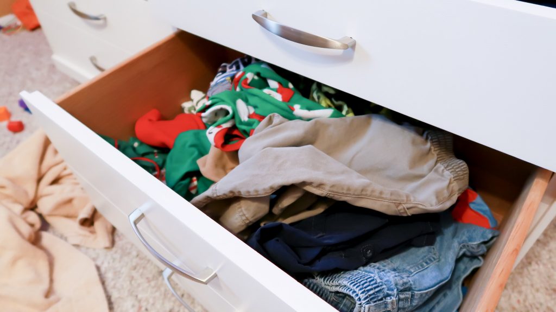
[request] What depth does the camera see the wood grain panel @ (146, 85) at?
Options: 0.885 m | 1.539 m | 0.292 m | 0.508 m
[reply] 0.885 m
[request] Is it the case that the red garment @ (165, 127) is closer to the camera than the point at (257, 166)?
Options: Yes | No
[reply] No
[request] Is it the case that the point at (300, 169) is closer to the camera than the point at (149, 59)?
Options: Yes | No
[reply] Yes
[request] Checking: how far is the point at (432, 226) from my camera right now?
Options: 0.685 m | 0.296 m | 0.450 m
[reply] 0.685 m
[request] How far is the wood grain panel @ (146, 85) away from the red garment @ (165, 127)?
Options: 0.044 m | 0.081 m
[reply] 0.081 m
